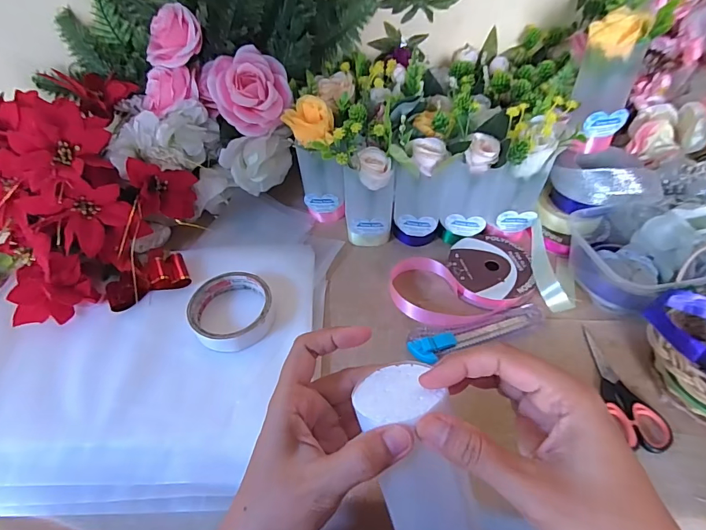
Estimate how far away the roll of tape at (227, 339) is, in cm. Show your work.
Edges: (186, 312), (273, 312)
Actual size ≈ 9.1 cm
Apparent size = 273 - 186 = 87 px
Focal length ≈ 410 px
Depth = focal length * actual size / apparent size = 410 * 9.1 / 87 = 42.9 cm
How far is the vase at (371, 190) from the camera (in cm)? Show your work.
Edges: (368, 147), (368, 247)
Actual size ≈ 11.6 cm
Apparent size = 247 - 147 = 100 px
Depth = focal length * actual size / apparent size = 410 * 11.6 / 100 = 47.6 cm
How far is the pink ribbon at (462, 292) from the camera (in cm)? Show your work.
Edges: (396, 264), (506, 309)
Actual size ≈ 12.8 cm
Apparent size = sqrt((506 - 396)^2 + (309 - 264)^2) = 119 px
Depth = focal length * actual size / apparent size = 410 * 12.8 / 119 = 44.1 cm
